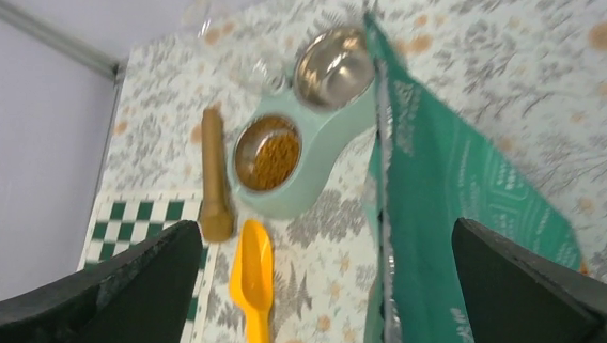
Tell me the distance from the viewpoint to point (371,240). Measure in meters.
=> 0.572 meters
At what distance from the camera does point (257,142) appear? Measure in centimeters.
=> 68.1 centimeters
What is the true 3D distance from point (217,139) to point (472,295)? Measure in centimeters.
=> 65.4 centimeters
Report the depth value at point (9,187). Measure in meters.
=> 0.859 meters
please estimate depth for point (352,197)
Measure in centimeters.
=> 60.7 centimeters
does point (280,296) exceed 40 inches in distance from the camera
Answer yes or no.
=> no
